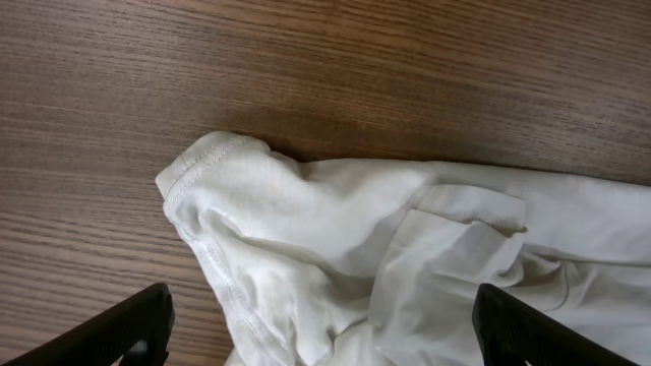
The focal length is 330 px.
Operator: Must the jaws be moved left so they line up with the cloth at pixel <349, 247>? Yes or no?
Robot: No.
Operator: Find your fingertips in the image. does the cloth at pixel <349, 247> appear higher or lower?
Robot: Higher.
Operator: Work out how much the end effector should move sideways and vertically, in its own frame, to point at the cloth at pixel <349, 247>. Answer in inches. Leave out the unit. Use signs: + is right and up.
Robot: (0.6, -1.8)
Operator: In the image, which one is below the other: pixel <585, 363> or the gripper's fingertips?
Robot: Pixel <585, 363>.
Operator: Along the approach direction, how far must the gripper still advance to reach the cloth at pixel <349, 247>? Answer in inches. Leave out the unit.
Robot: 3.3
